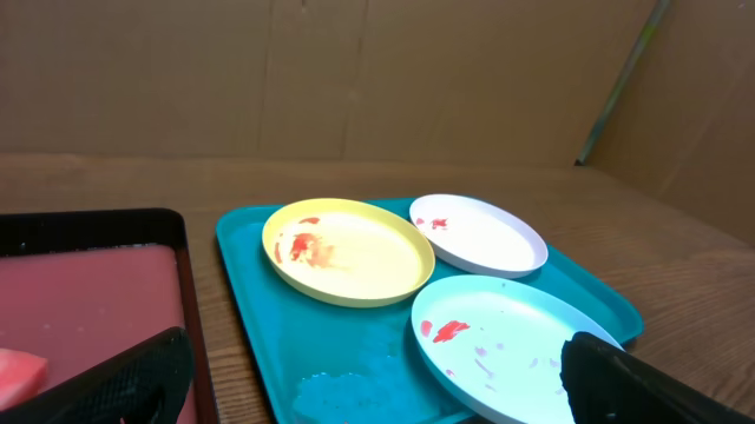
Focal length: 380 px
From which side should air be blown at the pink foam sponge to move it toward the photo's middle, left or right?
left
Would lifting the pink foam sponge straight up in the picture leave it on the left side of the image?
yes
